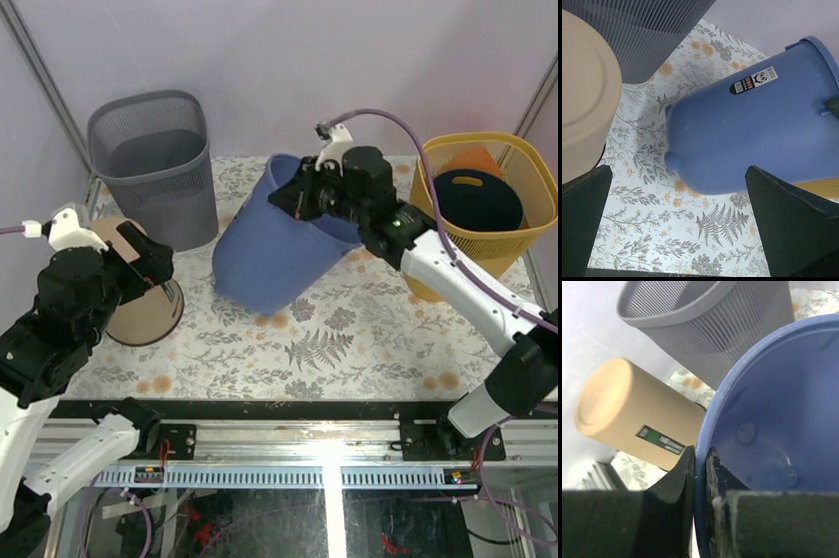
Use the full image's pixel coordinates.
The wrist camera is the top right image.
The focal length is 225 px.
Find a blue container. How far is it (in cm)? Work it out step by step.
Position in the image: (757, 126)
Opposite edges: (666, 126), (827, 108)
Apparent size = sqrt((827 - 666)^2 + (126 - 108)^2) = 162 px
Actual size ≈ 23.7 cm
Distance = focal length * actual size / apparent size = 225 * 23.7 / 162 = 32.9 cm
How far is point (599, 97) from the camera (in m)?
0.228
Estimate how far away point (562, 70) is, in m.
0.218
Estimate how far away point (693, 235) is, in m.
0.501
